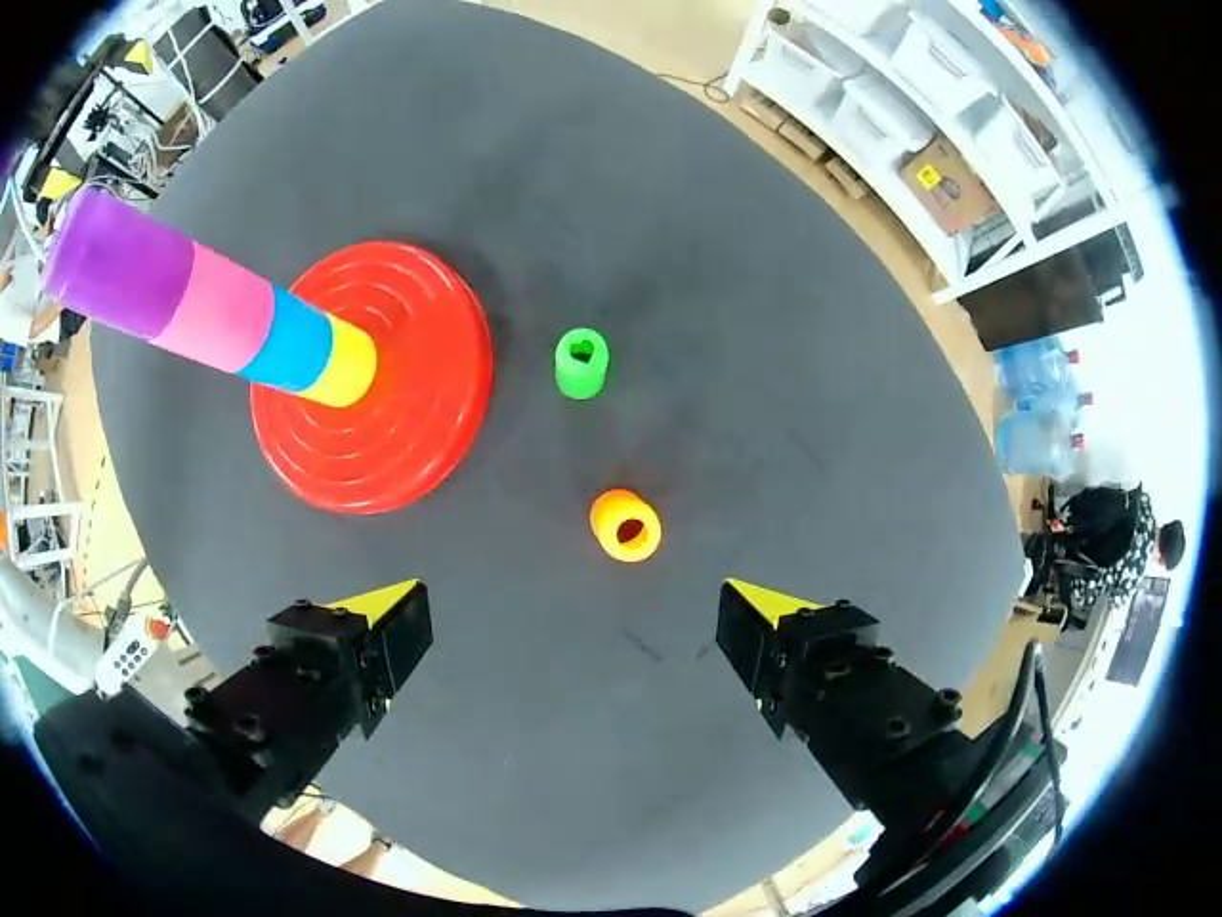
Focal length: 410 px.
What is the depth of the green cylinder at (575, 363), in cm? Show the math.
True span ≈ 2.4 cm
Opposite edges: (554, 363), (608, 363)
Span in the image = 608 - 554 = 54 px
Depth = focal length · true span / span in the image = 410 · 2.4 / 54 = 18.2 cm
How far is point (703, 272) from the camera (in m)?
0.235
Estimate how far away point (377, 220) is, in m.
0.229
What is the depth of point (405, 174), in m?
0.230
